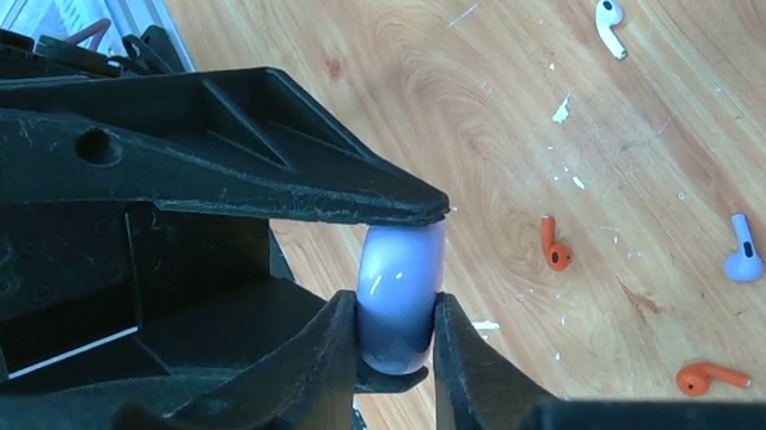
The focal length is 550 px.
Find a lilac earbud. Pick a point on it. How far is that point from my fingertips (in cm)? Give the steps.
Where the fingertips would meet: pixel (396, 307), depth ~ 14.9 cm
Lilac earbud: pixel (744, 266), depth ~ 26.0 cm
Forward = object depth - fingertip depth = 26.0 - 14.9 = 11.1 cm
Right of the fingertips ~ 16.1 cm
Down from the fingertips ~ -0.5 cm
Total distance = sqrt(forward**2 + right**2 + down**2) = sqrt(11.1**2 + 16.1**2 + (-0.5)**2) = 19.6 cm
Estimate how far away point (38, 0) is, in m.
0.603
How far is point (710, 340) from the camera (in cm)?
27.7
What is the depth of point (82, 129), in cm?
11.8
